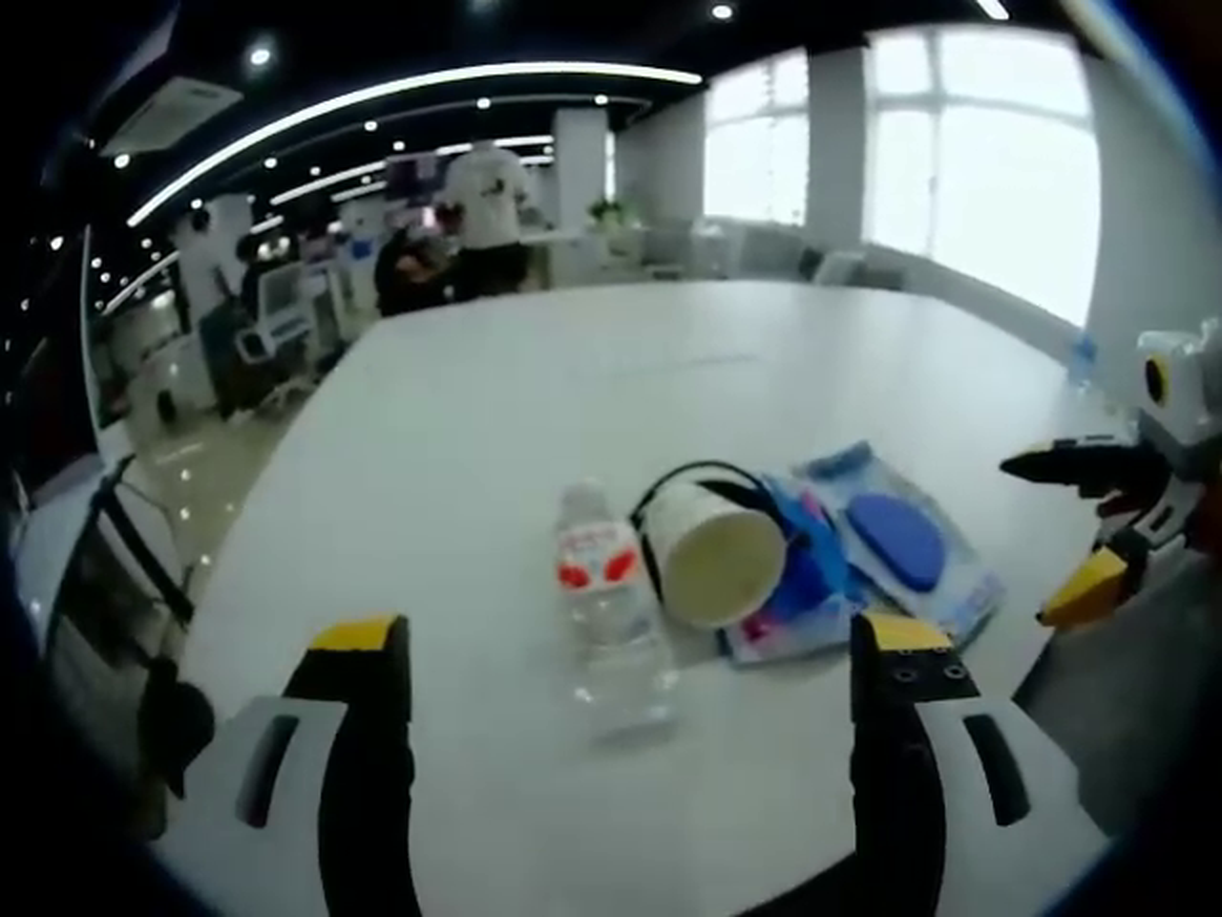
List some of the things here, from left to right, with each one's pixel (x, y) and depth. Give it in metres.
- green potted plant: [606, 213], 2.992 m
- clear plastic bottle: [627, 679], 0.205 m
- white paper cup: [716, 558], 0.199 m
- office chair: [768, 253], 2.357 m
- blue plastic package: [814, 604], 0.207 m
- office chair: [839, 268], 1.320 m
- blue oval object: [898, 533], 0.275 m
- blue plastic package: [936, 602], 0.220 m

